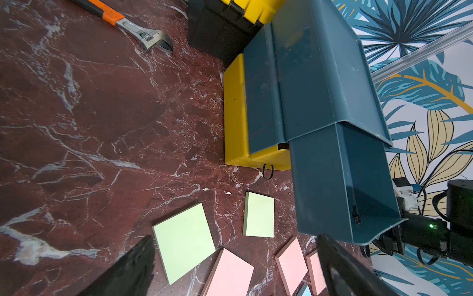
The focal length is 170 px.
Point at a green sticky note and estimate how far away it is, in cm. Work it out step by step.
Position in the image: (184, 241)
Edges: (159, 251), (211, 236)
Apparent size = √((211 − 159)² + (251 − 236)²) = 54 px
Real size ≈ 7.9 cm
Depth = focal length × real size / apparent size = 170 × 7.9 / 54 = 24.9 cm
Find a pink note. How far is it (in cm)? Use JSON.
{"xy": [289, 258], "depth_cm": 36.9}
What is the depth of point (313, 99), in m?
0.194
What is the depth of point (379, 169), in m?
0.281
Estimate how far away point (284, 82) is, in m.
0.235
